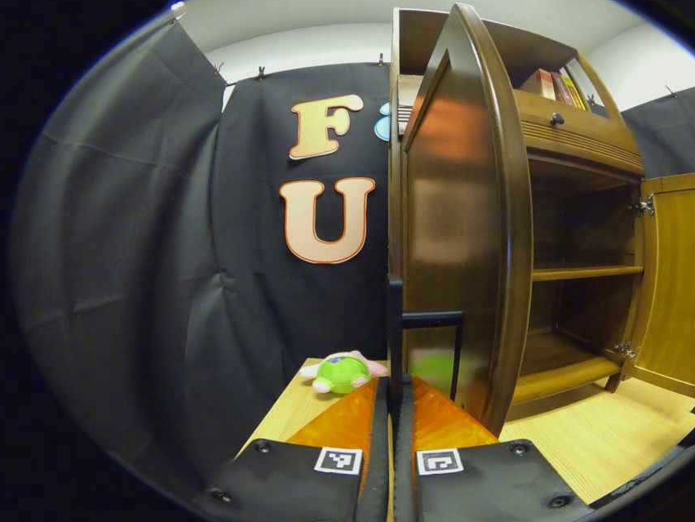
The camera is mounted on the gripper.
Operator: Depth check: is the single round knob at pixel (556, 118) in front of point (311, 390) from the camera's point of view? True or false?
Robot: true
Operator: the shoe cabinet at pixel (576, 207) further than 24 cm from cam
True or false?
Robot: true
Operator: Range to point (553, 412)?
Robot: roughly 32.8 cm
